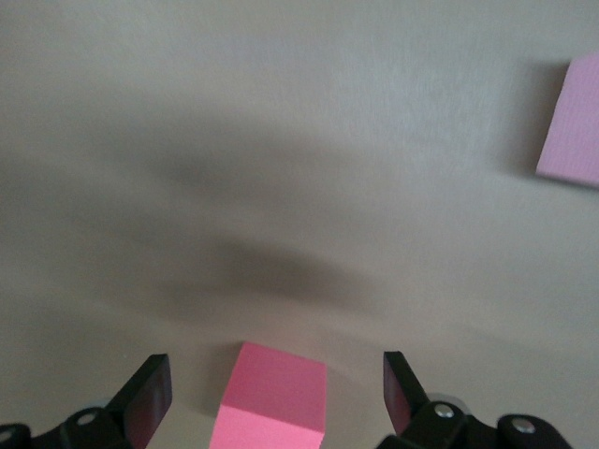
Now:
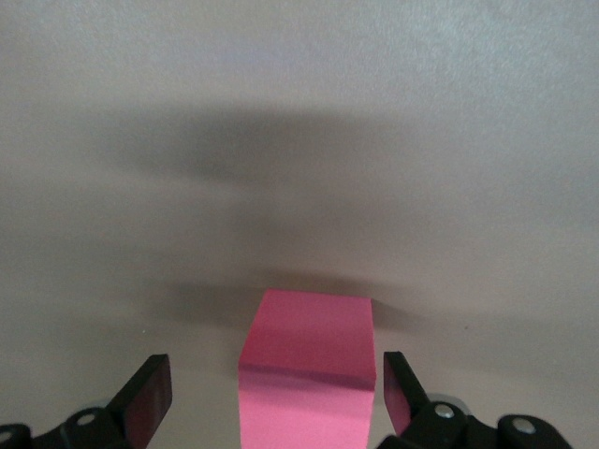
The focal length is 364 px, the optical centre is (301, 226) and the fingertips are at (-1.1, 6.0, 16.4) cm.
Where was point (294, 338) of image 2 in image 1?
[265, 390]
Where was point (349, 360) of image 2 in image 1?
[307, 413]
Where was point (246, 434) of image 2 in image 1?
out of view
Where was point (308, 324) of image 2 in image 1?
[276, 379]
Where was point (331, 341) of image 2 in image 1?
[293, 398]
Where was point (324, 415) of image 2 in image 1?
out of view
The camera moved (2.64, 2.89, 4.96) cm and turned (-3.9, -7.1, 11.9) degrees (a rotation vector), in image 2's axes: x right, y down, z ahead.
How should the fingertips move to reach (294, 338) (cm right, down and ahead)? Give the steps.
In image 1: (265, 390)
Lens distortion: small
With the camera's turn undone = (265, 390) rotated by (3.9, 7.1, -11.9) degrees = (341, 360)
Shift in x = 341 - 294 = 47 px
Pixels from centre = 341 - 301 = 40 px
Depth = (focal length * move right - pixels from centre * move ahead) / shift = (364 * 2.64 - 40 * 4.96) / 47 = (960.96 - 198.4) / 47 = 762.56 / 47 = 16.2 cm
Right of the camera = (x - centre x) * depth / focal length = (294 - 301) * 16.2 / 364 = -0.3 cm
Down from the camera = (y - centre y) * depth / focal length = (338 - 226) * 16.2 / 364 = 5.0 cm
From the fingertips = (right, down, depth) - fingertips = (-0.3, 5.0, 16.2) - (-1.1, 6.0, 16.4) = (0.8, -1.0, -0.2) cm
Between the fingers? yes
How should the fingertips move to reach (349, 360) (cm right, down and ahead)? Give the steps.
In image 1: (307, 413)
Lens distortion: small
With the camera's turn undone = (307, 413) rotated by (3.9, 7.1, -11.9) degrees = (387, 376)
Shift in x = 387 - 349 = 38 px
Pixels from centre = 387 - 301 = 86 px
Depth = (focal length * move right - pixels from centre * move ahead) / shift = (364 * 2.64 - 86 * 4.96) / 38 = (960.96 - 426.56) / 38 = 534.4 / 38 = 14.1 cm
Right of the camera = (x - centre x) * depth / focal length = (349 - 301) * 14.1 / 364 = 1.9 cm
Down from the camera = (y - centre y) * depth / focal length = (360 - 226) * 14.1 / 364 = 5.2 cm
From the fingertips = (right, down, depth) - fingertips = (1.9, 5.2, 14.1) - (-1.1, 6.0, 16.4) = (3.0, -0.8, -2.3) cm
Between the fingers? maybe
